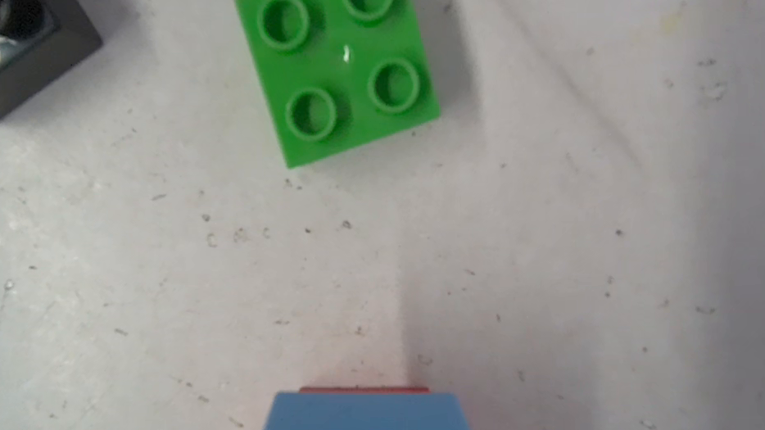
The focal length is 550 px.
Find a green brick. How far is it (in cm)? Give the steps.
Position in the image: (344, 70)
Endpoints: (260, 80), (417, 29)
Size in pixels = sqrt((417 - 260)^2 + (80 - 29)^2) = 165 px
True size ≈ 3.1 cm
Distance from the camera = focal length * true size / size in pixels = 550 * 3.1 / 165 = 10.3 cm
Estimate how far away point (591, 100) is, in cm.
12.6
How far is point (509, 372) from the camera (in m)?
0.137
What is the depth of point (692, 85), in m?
0.126
